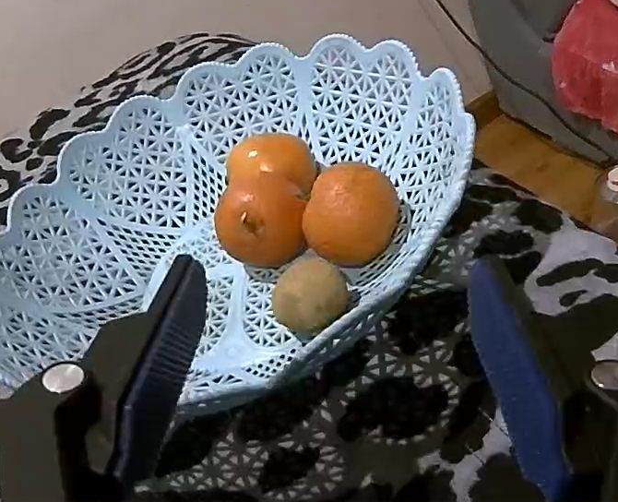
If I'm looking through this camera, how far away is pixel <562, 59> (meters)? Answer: approx. 1.076 m
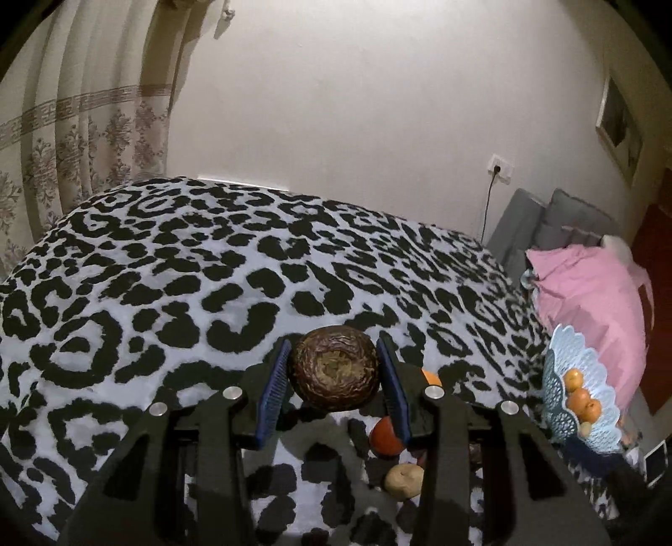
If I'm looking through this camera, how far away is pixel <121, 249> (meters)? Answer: approx. 0.204 m
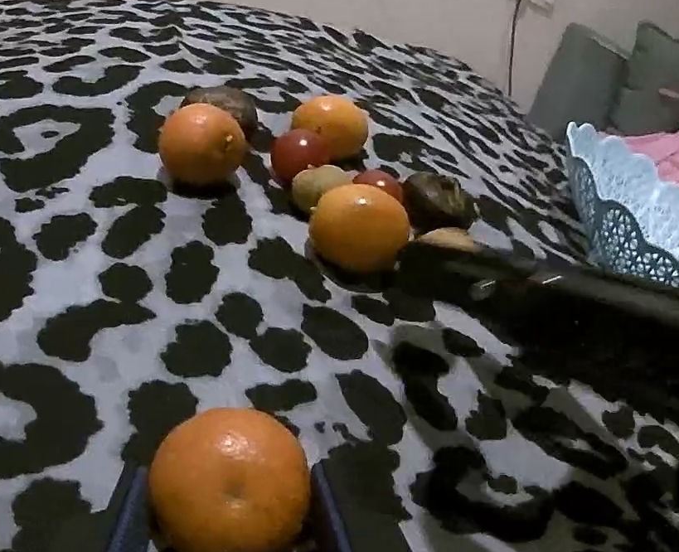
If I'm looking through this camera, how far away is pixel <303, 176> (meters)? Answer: approx. 0.231 m
